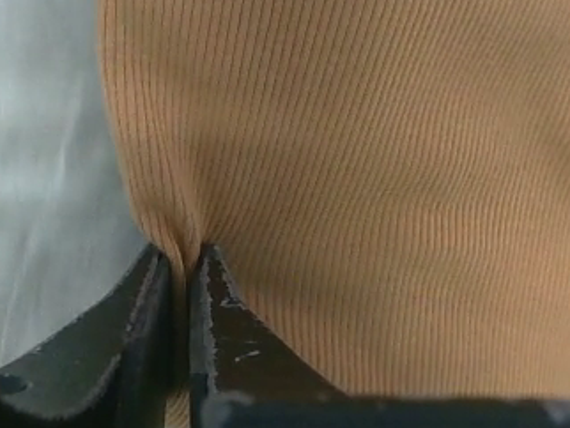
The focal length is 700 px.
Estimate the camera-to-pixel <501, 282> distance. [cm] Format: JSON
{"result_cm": 16.9}
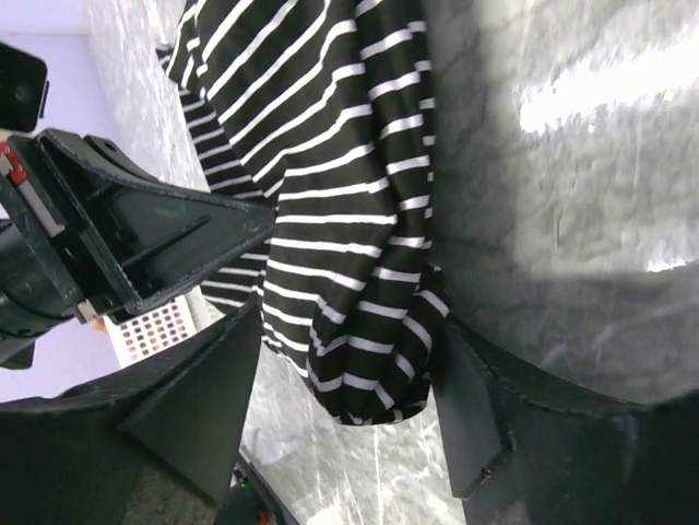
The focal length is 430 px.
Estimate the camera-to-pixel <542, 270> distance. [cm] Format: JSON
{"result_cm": 10.9}
